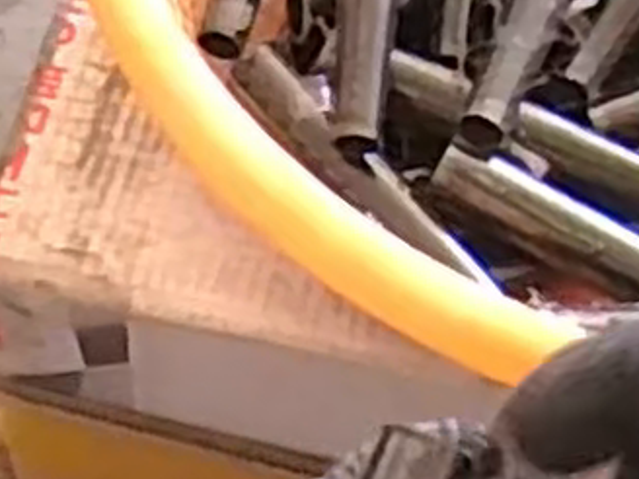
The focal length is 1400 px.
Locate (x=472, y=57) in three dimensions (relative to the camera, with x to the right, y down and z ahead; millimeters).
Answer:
(52, -61, 468)

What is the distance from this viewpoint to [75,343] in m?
0.493

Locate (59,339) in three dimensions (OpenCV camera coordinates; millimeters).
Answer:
(-91, 35, 492)

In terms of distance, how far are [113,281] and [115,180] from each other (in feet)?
0.139

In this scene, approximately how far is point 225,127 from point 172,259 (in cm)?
13.5

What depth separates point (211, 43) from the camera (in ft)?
1.549

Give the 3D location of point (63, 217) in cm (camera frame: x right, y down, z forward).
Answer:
(-9.0, -0.8, 49.0)

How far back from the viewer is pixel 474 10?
0.483 meters

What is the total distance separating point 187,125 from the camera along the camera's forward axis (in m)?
0.361

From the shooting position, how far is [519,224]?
1.475 feet

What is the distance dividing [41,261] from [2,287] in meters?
0.016

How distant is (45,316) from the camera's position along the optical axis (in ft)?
1.583

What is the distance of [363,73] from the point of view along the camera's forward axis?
450 mm

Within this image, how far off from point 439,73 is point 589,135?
54mm

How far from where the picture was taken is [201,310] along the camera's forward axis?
47.8 cm

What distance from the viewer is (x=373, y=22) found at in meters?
0.456
